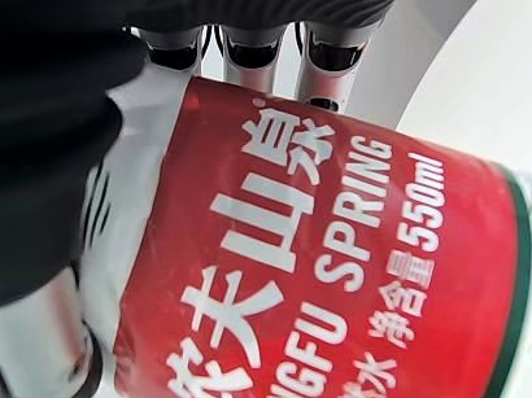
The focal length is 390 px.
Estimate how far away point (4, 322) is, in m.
0.065
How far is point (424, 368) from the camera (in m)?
0.072
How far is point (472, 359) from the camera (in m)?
0.071
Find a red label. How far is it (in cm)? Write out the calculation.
Position in the image: (309, 275)
Edges: (143, 238), (514, 352)
Size in the image = sqrt((514 - 143)**2 + (352 - 238)**2) = 388 px
Actual size ~ 7.3 cm
Depth = focal length * actual size / size in the image = 390 * 7.3 / 388 = 7.3 cm
